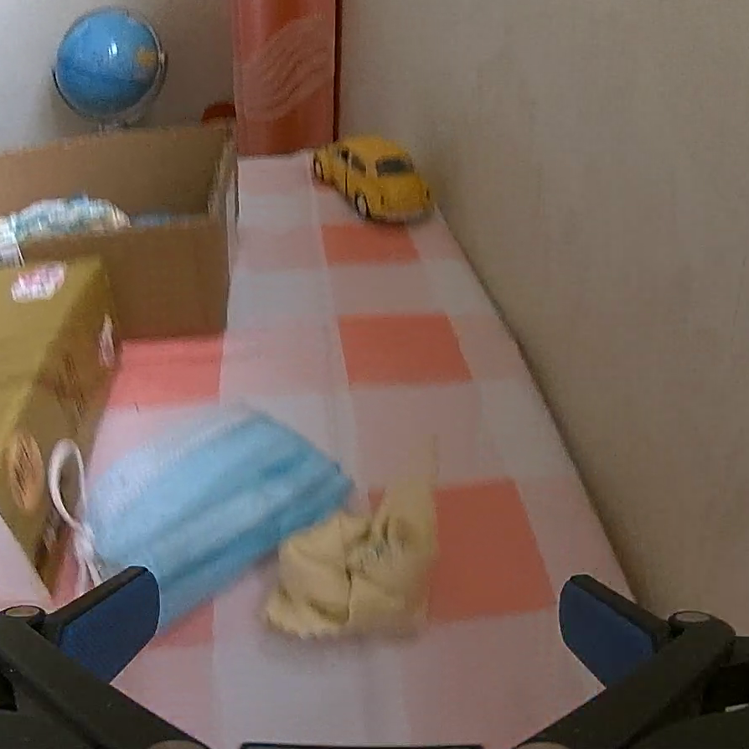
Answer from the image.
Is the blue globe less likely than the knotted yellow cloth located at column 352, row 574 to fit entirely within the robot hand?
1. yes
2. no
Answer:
1
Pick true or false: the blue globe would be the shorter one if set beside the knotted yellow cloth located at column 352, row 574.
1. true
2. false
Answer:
2
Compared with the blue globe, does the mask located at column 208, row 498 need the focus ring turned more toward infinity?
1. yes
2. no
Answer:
2
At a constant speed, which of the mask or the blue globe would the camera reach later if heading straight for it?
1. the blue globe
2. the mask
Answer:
1
